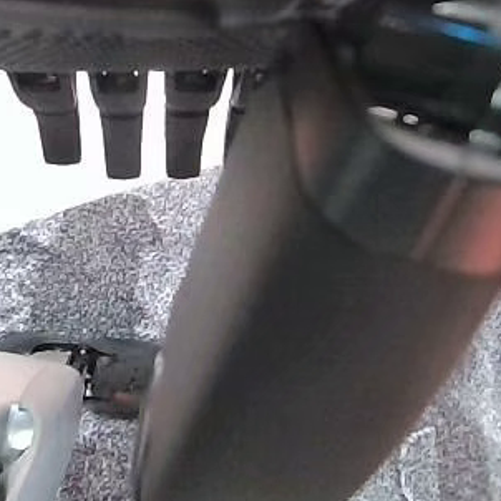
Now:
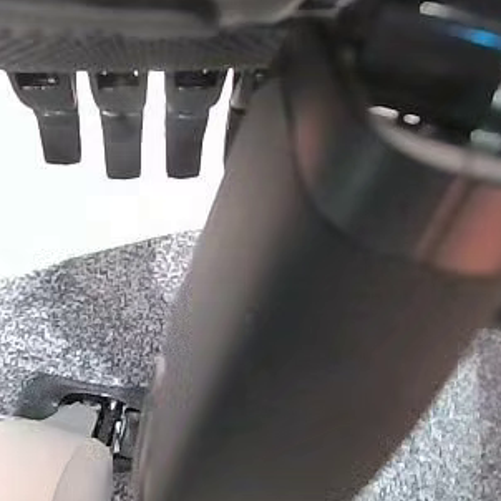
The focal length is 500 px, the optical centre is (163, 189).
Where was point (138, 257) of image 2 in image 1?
[96, 214]
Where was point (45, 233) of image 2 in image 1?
[4, 198]
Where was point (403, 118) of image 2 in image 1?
on the gripper
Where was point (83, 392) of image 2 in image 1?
[54, 342]
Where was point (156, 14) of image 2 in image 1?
on the gripper
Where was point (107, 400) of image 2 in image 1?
[77, 347]
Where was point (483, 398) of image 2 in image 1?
hidden
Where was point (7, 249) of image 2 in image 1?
out of view
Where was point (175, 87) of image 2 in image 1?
on the gripper
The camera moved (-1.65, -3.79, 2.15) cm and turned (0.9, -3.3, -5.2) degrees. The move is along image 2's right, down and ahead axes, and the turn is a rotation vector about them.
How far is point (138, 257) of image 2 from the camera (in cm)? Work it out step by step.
In image 1: (96, 214)
Lens distortion: small
Corrected for the turn = (96, 214) rotated by (-0.9, 3.3, 5.2) degrees = (123, 217)
Parallax in y = 217 − 257 = -40 px
Pixels from centre = 217 − 189 = 28 px
Depth = (focal length × move down − pixels from centre × move ahead) ÷ parallax = (500 × (-3.79) − 28 × 2.15) ÷ (-40) = (-1895 − 60.2) ÷ (-40) = -1955.2 ÷ (-40) = 48.9 cm
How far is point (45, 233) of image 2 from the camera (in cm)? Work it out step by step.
In image 1: (4, 198)
Lens distortion: small
Corrected for the turn = (4, 198) rotated by (-0.9, 3.3, 5.2) degrees = (35, 193)
Parallax in y = 193 − 233 = -40 px
Pixels from centre = 193 − 189 = 4 px
Depth = (focal length × move down − pixels from centre × move ahead) ÷ parallax = (500 × (-3.79) − 4 × 2.15) ÷ (-40) = (-1895 − 8.6) ÷ (-40) = -1903.6 ÷ (-40) = 47.6 cm
